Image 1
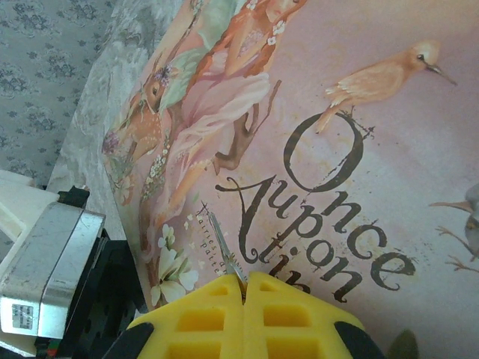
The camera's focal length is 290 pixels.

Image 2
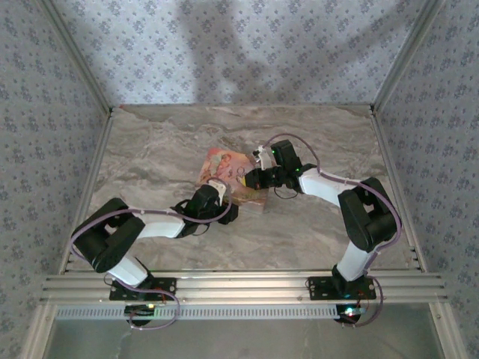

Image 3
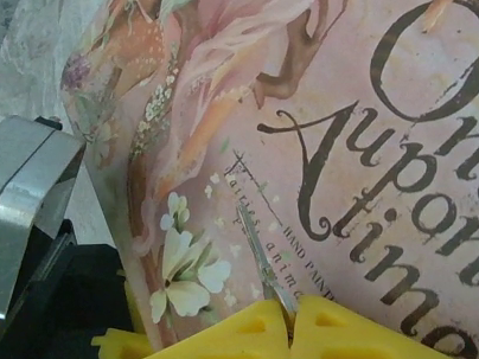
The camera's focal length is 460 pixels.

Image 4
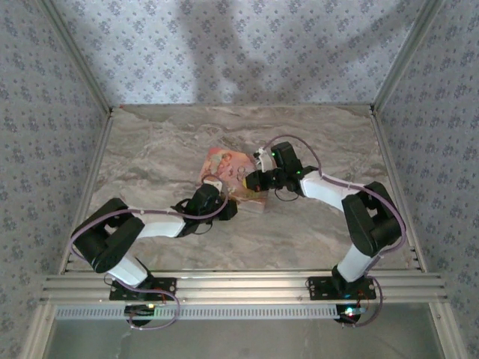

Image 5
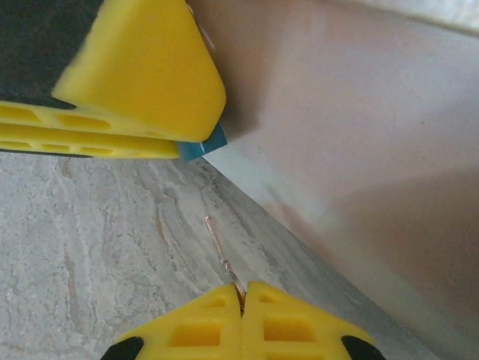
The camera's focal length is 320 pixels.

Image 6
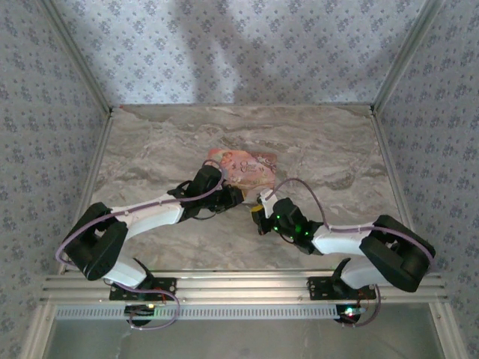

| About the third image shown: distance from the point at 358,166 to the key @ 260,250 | 3 centimetres. |
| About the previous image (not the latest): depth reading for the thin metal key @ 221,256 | 16 centimetres. |
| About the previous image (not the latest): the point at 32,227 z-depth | 20 centimetres. |
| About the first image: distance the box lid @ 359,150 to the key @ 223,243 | 6 centimetres. |
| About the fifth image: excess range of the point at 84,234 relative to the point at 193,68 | 12 centimetres. |
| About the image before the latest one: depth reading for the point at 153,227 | 18 centimetres. |
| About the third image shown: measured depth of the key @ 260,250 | 12 centimetres. |
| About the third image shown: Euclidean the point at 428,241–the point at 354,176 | 2 centimetres. |
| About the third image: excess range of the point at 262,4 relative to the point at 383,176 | 3 centimetres. |
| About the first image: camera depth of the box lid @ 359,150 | 9 centimetres. |
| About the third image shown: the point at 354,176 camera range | 10 centimetres. |
